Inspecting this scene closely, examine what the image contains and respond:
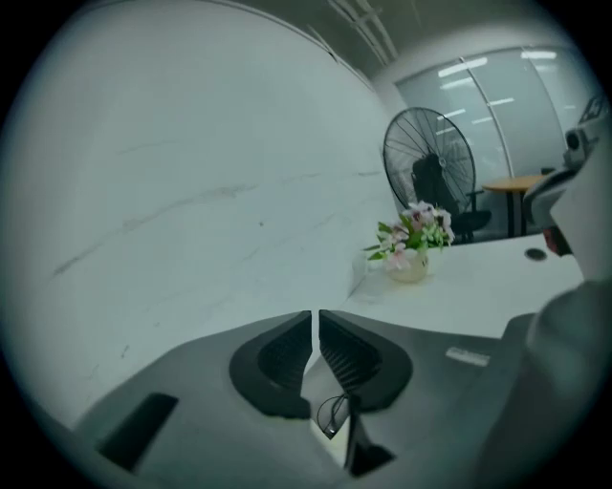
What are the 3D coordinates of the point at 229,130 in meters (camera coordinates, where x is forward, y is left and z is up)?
(0.197, 0.140, 0.200)

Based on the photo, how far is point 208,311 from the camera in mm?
165

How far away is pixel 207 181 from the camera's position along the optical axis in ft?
0.581

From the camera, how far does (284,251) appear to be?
255 mm

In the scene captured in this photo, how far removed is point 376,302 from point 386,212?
0.472 m

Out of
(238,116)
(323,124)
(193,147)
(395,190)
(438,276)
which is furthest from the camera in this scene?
(395,190)

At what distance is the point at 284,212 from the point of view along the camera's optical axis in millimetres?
262

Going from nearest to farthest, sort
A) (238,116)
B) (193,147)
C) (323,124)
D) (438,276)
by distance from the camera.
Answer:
1. (193,147)
2. (238,116)
3. (438,276)
4. (323,124)

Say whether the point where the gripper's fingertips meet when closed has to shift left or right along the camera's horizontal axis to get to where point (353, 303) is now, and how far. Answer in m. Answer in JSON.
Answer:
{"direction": "right", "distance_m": 0.102}

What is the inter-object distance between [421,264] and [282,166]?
0.389 metres

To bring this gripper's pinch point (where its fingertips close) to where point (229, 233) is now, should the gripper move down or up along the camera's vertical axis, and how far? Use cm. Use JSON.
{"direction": "up", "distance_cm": 6.8}

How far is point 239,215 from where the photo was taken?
20.7 cm

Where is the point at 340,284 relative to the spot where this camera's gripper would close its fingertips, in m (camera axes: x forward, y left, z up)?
(0.241, -0.071, -0.050)

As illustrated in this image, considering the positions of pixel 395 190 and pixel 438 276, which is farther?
pixel 395 190

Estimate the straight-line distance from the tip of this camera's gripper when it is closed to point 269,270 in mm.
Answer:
144

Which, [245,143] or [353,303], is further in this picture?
[353,303]

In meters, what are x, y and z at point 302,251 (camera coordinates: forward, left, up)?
(0.282, 0.014, -0.017)

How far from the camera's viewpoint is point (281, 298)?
24.2 centimetres

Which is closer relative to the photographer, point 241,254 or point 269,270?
point 241,254

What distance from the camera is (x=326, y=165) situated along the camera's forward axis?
35.9 cm

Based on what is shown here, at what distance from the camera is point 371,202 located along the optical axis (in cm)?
51.9

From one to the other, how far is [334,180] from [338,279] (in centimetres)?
26.2

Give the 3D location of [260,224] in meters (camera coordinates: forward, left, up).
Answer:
(0.231, 0.081, 0.030)

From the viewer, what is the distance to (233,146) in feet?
0.665

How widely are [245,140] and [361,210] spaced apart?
38.6 centimetres

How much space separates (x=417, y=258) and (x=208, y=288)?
419 millimetres

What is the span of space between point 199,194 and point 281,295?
0.679 feet
